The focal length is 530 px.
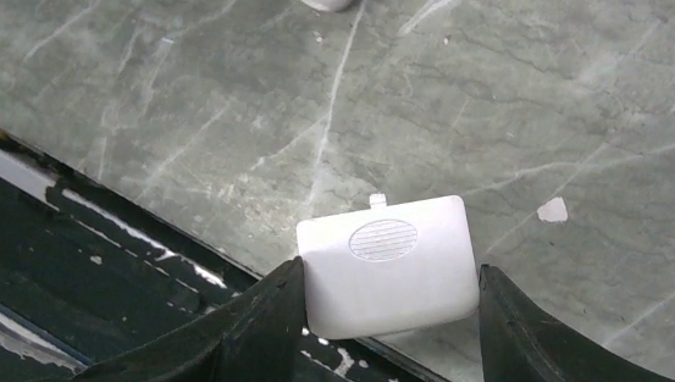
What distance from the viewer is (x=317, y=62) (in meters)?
0.20

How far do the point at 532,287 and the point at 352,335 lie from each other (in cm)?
6.9

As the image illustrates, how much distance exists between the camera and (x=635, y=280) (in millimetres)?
166

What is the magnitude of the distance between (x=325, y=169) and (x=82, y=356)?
0.429 ft

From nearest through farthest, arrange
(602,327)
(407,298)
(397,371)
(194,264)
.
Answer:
(407,298)
(602,327)
(397,371)
(194,264)

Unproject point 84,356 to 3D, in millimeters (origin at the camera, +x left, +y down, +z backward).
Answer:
(103, 69, -232)

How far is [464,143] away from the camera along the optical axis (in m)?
0.18

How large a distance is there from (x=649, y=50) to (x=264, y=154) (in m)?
0.14

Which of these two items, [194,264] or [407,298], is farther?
[194,264]

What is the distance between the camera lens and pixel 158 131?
0.712ft

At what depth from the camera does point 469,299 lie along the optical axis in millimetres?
142

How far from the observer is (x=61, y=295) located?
23.5 cm

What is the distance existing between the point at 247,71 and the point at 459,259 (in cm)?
11.0

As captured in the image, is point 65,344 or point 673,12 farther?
point 65,344

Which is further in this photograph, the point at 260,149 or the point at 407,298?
the point at 260,149

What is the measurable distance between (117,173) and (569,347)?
191 millimetres

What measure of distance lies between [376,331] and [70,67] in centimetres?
16.5

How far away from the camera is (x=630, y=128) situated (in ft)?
0.54

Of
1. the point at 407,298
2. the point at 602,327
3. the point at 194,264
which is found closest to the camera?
the point at 407,298

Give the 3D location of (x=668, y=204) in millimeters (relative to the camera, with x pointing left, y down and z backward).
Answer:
(-109, 4, -162)

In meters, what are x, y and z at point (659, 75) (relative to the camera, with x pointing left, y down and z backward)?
(-0.105, -0.038, -0.160)

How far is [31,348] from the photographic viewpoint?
237 mm

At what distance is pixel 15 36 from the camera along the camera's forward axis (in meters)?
0.23
